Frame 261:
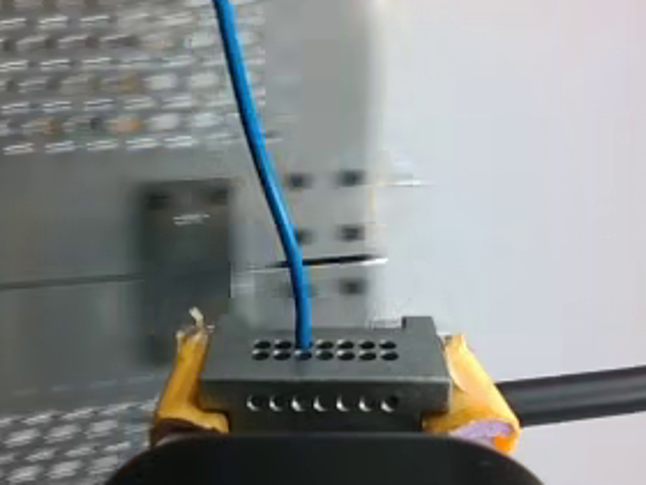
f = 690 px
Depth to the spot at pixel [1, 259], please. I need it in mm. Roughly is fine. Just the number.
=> 354
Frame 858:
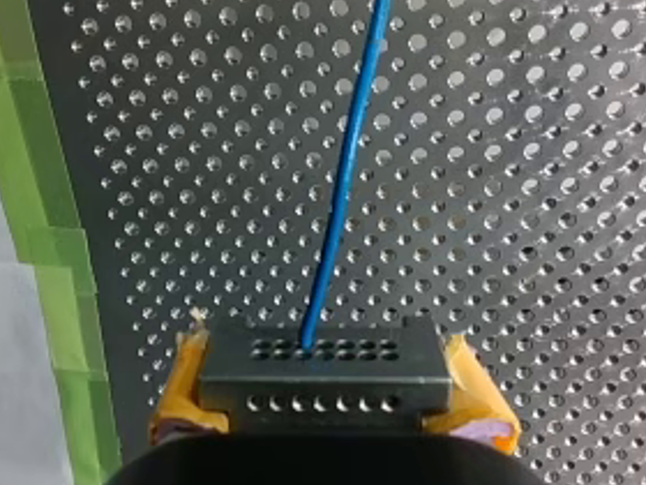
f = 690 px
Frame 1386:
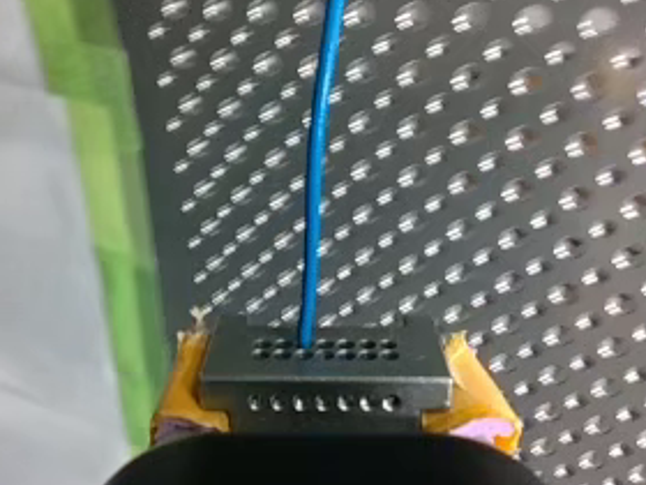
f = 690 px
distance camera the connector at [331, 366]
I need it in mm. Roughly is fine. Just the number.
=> 123
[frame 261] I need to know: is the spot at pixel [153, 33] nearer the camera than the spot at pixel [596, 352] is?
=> yes
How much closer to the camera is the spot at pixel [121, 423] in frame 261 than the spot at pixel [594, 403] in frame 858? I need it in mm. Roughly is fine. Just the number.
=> 64
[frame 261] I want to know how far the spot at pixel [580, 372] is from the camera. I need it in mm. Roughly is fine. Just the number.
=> 435
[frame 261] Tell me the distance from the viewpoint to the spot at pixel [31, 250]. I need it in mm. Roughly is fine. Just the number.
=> 356
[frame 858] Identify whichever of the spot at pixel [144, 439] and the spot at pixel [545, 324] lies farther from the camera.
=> spot at pixel [144, 439]
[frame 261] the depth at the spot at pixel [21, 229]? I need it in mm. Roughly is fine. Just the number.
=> 354
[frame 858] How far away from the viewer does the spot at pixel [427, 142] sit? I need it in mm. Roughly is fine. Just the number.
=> 386
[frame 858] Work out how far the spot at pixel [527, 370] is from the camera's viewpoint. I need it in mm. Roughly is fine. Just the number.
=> 433
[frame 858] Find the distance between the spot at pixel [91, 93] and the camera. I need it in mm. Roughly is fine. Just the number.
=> 405
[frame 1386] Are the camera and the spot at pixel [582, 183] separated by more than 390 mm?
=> no
